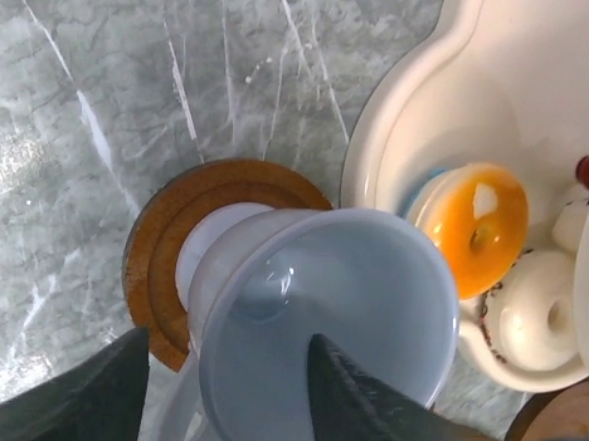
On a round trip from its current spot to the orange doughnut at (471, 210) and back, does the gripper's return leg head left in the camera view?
Yes
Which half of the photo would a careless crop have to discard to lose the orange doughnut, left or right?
Right
